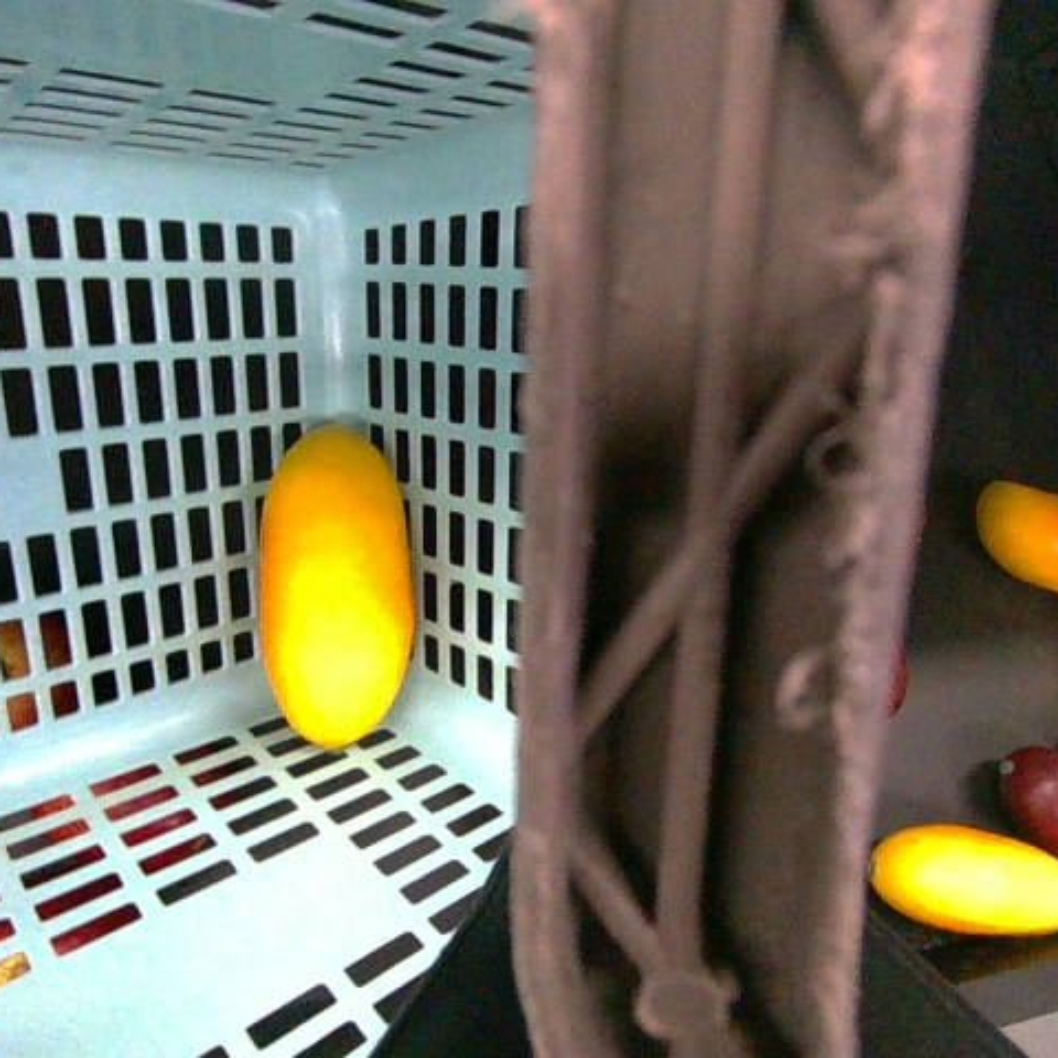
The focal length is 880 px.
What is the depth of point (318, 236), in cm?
31.1
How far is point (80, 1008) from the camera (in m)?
0.230
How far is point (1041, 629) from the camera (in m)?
0.620
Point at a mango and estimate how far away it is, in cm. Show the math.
Position in the image: (336, 587)
Edge pixels: (337, 424), (337, 748)
Size in pixels = 748 - 424 = 324 px
Physical size ≈ 11.4 cm
Depth = focal length × physical size / size in pixels = 880 × 11.4 / 324 = 31.0 cm
